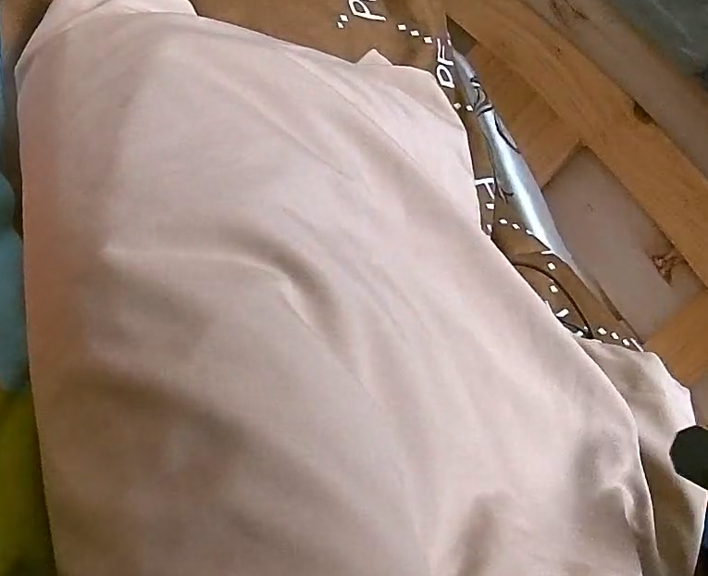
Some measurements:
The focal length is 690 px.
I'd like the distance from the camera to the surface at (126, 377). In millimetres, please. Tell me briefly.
The distance from the camera to the surface at (126, 377) is 128 millimetres.
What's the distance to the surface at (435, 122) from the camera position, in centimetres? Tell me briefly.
The camera is separated from the surface at (435, 122) by 25.7 centimetres.
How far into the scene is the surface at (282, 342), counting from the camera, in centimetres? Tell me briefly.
The estimated depth of the surface at (282, 342) from the camera is 13.6 centimetres.
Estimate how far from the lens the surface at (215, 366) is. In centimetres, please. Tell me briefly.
The z-distance from the camera to the surface at (215, 366) is 12.8 centimetres.
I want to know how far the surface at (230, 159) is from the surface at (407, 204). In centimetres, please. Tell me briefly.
The estimated distance from the surface at (407, 204) to the surface at (230, 159) is 5.7 centimetres.
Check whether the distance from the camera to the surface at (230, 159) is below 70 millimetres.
no
